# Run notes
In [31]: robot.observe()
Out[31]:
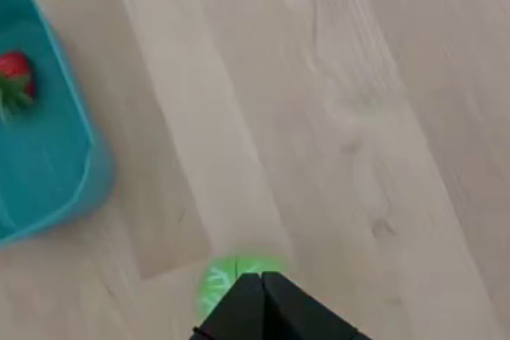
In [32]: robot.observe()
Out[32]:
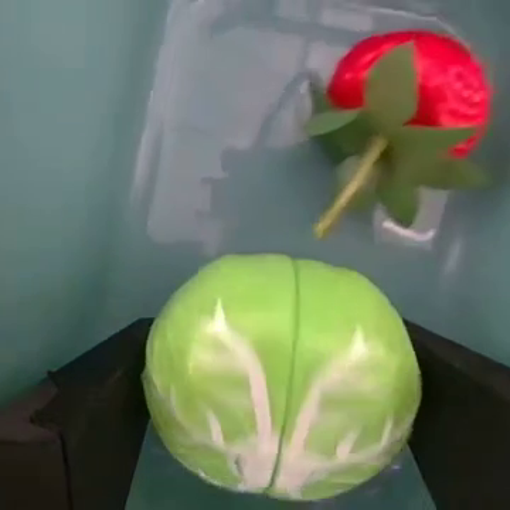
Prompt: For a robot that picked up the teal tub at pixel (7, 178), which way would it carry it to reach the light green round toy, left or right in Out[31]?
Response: right

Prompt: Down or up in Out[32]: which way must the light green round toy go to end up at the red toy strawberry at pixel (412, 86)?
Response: up

